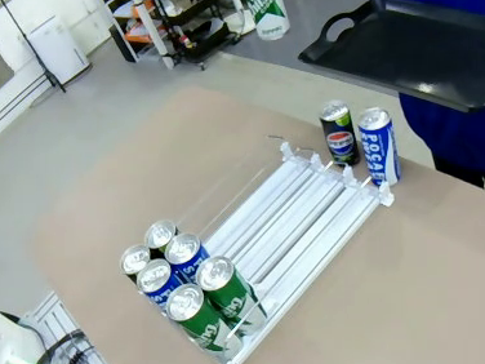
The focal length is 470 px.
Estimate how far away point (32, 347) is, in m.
0.925
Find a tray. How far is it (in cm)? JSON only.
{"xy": [445, 56], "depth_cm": 76.3}
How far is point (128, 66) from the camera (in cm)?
338.6
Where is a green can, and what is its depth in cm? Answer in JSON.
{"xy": [221, 282], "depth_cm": 56.8}
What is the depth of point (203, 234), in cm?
82.8
